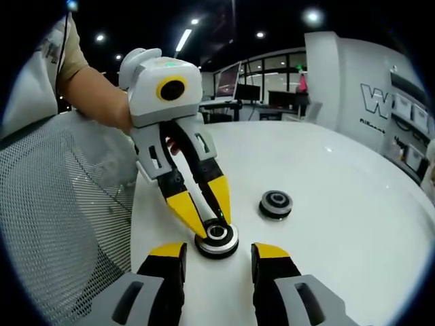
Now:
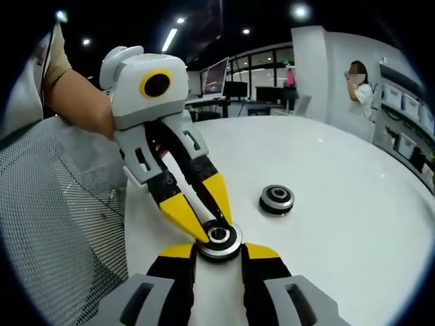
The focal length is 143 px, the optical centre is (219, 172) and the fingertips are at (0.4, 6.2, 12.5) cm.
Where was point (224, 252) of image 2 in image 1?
[221, 248]
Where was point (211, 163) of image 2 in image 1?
[217, 166]
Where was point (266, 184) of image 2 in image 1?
[267, 189]
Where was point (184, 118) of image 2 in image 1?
[197, 121]
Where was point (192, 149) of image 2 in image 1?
[202, 151]
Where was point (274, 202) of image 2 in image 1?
[272, 206]
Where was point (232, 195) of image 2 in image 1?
[234, 197]
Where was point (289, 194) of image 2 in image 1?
[287, 200]
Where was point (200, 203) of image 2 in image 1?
[204, 202]
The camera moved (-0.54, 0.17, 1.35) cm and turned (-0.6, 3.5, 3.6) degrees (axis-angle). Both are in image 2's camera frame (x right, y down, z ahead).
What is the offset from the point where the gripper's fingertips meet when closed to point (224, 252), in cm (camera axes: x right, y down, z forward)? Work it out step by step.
Match in image 1: (221, 248)
Lens distortion: too large to triangulate
Depth ≈ 10.4 cm
Right of the camera ≈ 0.4 cm
Down from the camera ≈ 6.5 cm
Offset = (right, down, depth) - fingertips = (0.4, 6.5, 10.4) - (0.4, 6.2, 12.5) = (0.0, 0.3, -2.1) cm
Would the fingertips close on that exact spot? yes
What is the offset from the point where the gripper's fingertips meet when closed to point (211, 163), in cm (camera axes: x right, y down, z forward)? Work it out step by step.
Match in image 1: (217, 166)
Lens distortion: small
With the camera's turn undone = (217, 166) rotated by (0.6, -3.5, -3.6) degrees = (208, 165)
Disparity in x = 208 - 211 = -3 px, too small to triangulate
Depth ≈ 13.2 cm
Right of the camera = (x - centre x) × depth / focal length = (211 - 219) × 13.2 / 143 = -0.7 cm
Down from the camera = (y - centre y) × depth / focal length = (163 - 172) × 13.2 / 143 = -0.8 cm
Offset = (right, down, depth) - fingertips = (-0.7, -0.8, 13.2) - (0.4, 6.2, 12.5) = (-1.1, -7.0, 0.7) cm
Would the fingertips close on that exact spot? no
